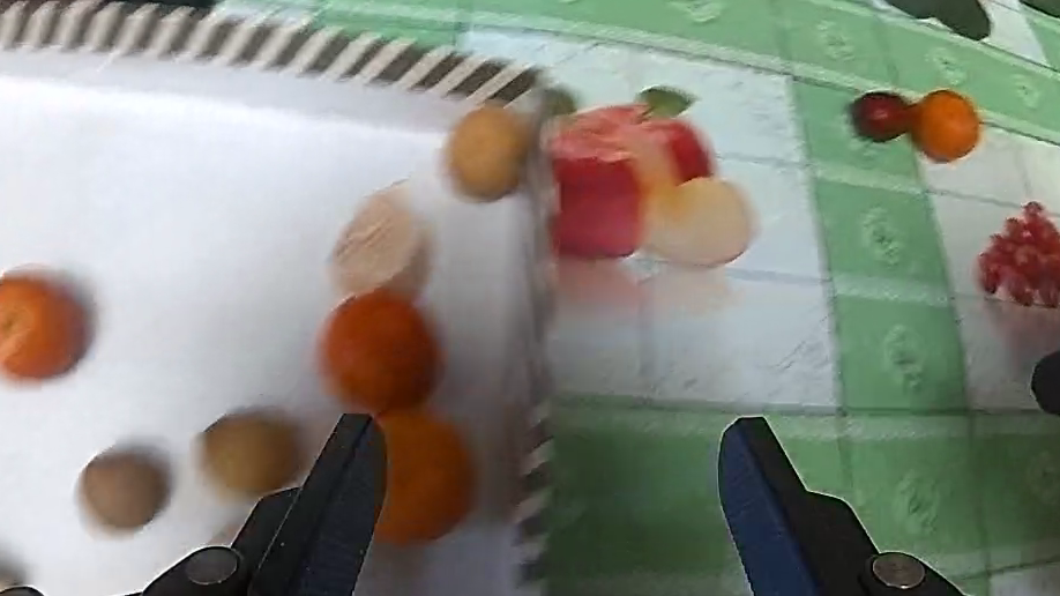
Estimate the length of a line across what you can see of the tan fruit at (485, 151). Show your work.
Actual span ≈ 3.0 cm
Edge pixels: (474, 198), (497, 105)
Span in pixels = √((497 − 474)² + (198 − 105)²) = 96 px
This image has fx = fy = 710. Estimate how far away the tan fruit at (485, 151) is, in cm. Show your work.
Depth = focal length × actual span / span in pixels = 710 × 3.0 / 96 = 22.2 cm
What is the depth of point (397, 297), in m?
0.186
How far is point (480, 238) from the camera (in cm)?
22.2
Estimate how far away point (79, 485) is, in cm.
14.8
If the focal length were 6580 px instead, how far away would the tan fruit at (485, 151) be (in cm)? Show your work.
Depth = focal length × actual span / span in pixels = 6580 × 3.0 / 96 = 205.6 cm
